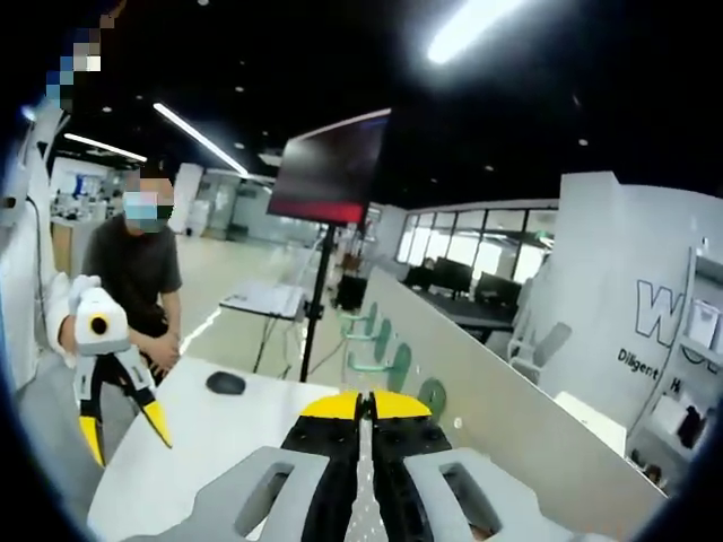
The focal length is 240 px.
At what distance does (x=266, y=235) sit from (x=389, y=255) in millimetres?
2868

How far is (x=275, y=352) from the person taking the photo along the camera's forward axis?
223.2cm

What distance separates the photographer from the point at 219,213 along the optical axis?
4897 millimetres

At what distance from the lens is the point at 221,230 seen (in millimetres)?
4972

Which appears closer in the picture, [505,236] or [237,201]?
[505,236]

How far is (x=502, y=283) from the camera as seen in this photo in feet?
9.86

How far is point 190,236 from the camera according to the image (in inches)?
188.96

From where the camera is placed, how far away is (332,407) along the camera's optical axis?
86mm

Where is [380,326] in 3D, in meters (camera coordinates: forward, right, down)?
(0.236, 0.014, 0.048)

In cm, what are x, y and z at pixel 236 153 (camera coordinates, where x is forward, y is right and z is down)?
(442.4, -300.5, -294.2)

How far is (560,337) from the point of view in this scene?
1.56 m

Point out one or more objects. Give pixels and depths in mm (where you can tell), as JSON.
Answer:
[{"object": "green hook", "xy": [432, 398], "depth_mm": 121}, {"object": "seated person", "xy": [141, 271]}, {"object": "black mouse", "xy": [226, 383], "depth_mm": 442}, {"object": "stand", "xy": [320, 274], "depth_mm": 863}]

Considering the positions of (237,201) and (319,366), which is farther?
(237,201)

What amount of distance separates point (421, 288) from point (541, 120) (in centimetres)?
227.8

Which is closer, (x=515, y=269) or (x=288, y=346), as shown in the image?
(x=288, y=346)

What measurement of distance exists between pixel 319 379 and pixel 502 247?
3.48 meters

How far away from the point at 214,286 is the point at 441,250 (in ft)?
14.14

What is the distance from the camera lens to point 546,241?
270.8cm
